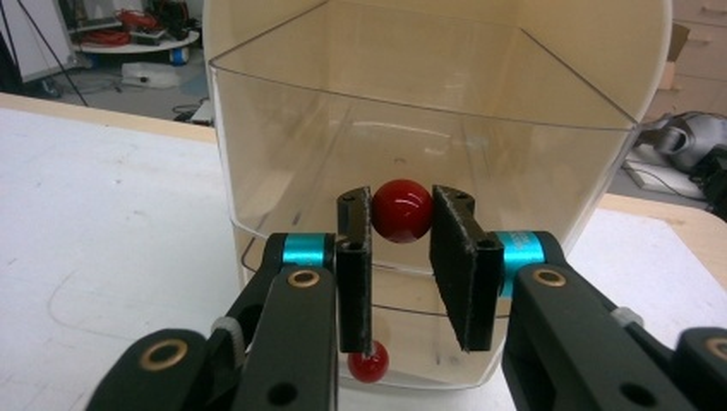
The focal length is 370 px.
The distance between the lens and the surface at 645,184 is 1753 millimeters.
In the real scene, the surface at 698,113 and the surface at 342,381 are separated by 2381 millimeters, point to point.
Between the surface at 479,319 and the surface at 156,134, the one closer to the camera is the surface at 479,319.
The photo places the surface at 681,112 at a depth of 1914 millimeters.
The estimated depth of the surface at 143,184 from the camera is 327 millimeters.
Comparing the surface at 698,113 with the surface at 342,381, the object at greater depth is the surface at 698,113.
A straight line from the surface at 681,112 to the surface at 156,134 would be 2440 millimeters long.
